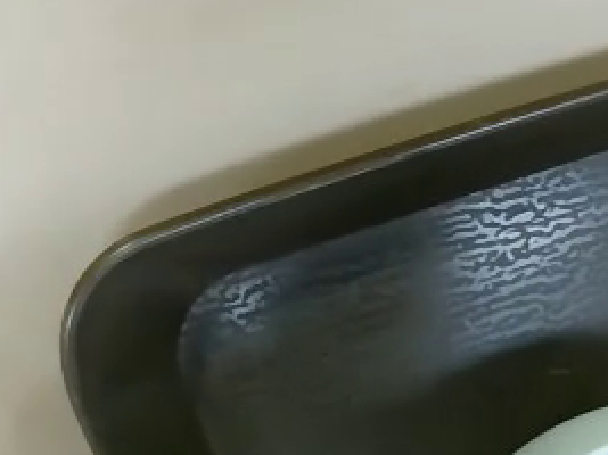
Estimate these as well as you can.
1. Depth of the dark tray near (399,285) from the viewer (cm)?
roughly 19.5 centimetres
2. How far is the surface at (178,394) from me, looking through this camera (cm)?
roughly 19.7 centimetres
3. Camera-to-surface at (372,353) range (cm)?
roughly 19.8 centimetres
4. So how far is the dark tray near (399,285) from the surface at (249,324) (cm)?
roughly 3.7 centimetres
